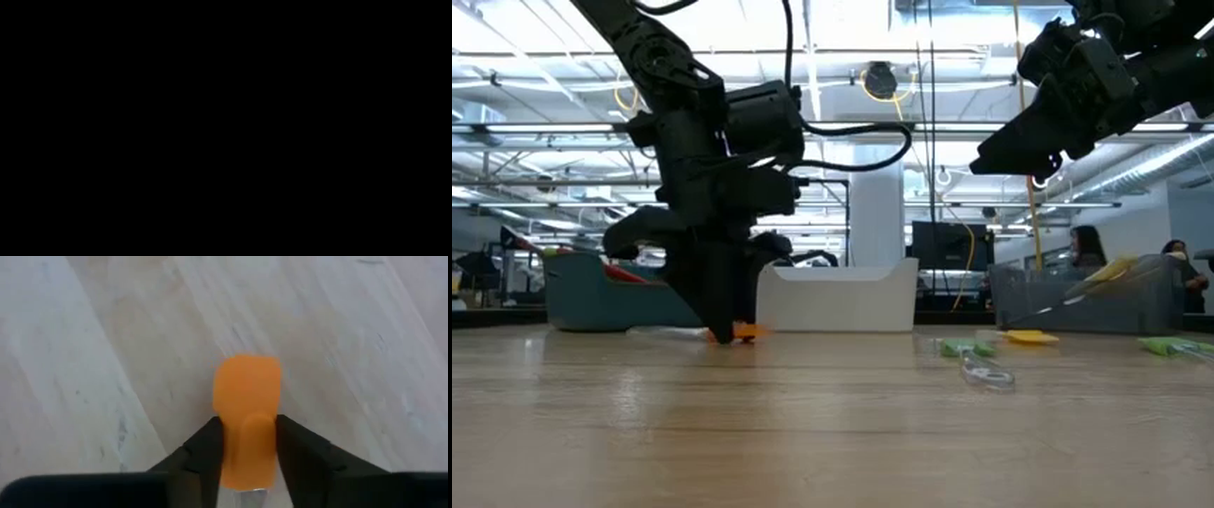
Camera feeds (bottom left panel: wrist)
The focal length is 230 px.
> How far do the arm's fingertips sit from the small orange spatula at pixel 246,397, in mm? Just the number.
25
